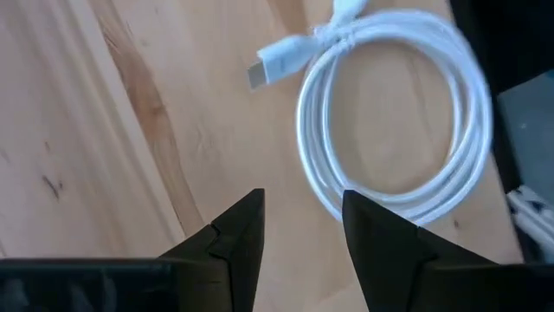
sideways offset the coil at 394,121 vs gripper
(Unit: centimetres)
right by 7.2
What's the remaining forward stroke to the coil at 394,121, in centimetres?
10.0
